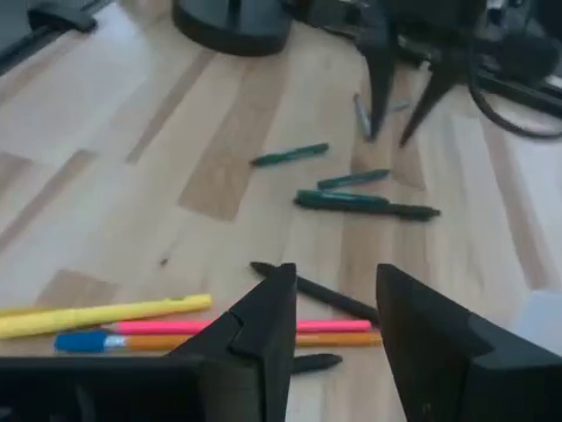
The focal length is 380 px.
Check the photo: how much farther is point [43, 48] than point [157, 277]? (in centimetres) about 12.7 cm
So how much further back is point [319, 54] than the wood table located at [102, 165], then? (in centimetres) about 21.4 cm
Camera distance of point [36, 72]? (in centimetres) about 35.1 cm
